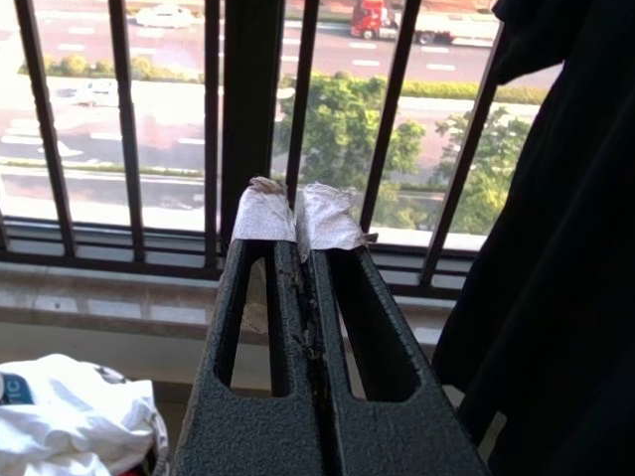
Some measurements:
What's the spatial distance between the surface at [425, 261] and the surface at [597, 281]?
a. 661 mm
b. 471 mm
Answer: a.
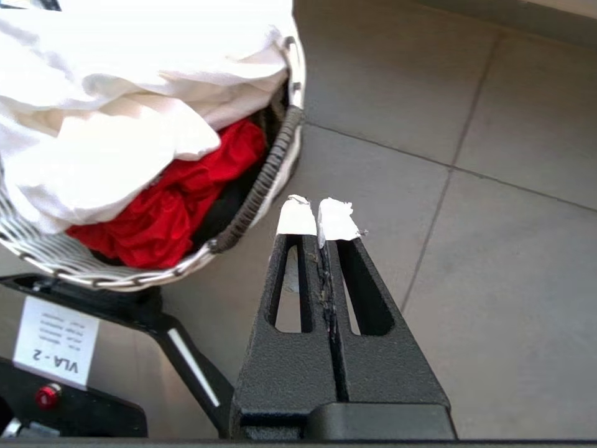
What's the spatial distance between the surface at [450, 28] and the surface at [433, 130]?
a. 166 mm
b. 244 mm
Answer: a.
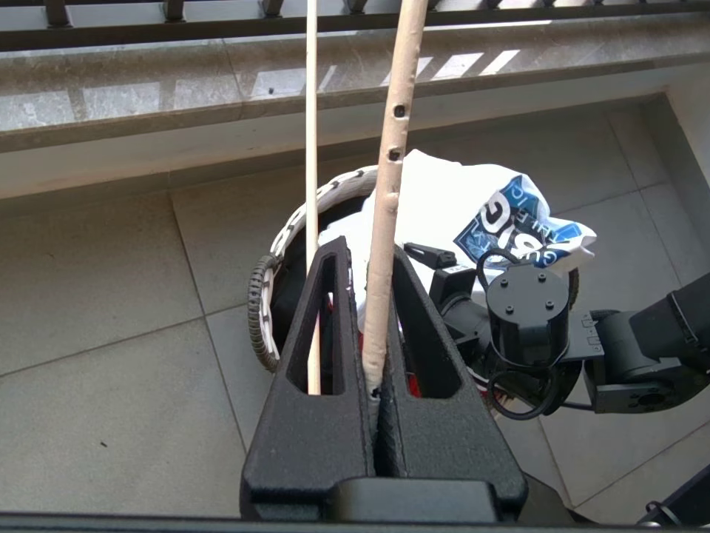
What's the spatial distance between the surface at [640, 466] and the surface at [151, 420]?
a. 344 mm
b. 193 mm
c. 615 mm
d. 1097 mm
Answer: d.
